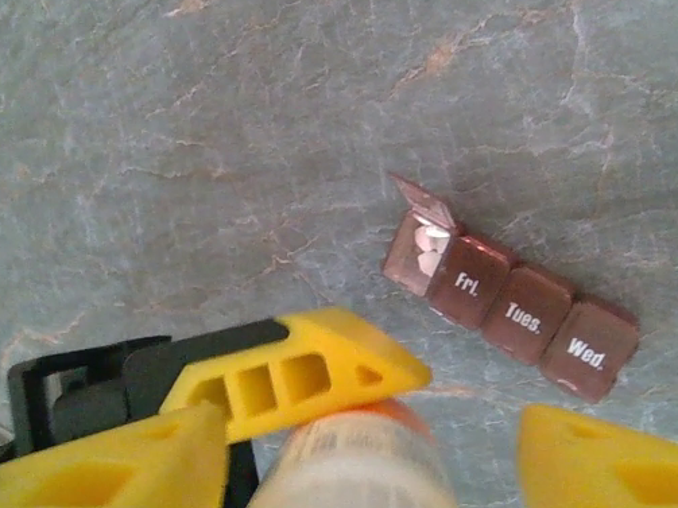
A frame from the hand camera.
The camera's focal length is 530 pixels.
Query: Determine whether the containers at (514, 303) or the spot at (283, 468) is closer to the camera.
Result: The spot at (283, 468)
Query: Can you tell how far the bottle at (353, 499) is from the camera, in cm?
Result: 7.6 cm
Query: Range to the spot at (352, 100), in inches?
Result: 10.7 in
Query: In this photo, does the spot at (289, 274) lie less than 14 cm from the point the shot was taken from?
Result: No
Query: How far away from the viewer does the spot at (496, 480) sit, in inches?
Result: 10.8 in
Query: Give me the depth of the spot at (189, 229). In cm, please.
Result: 35.9 cm
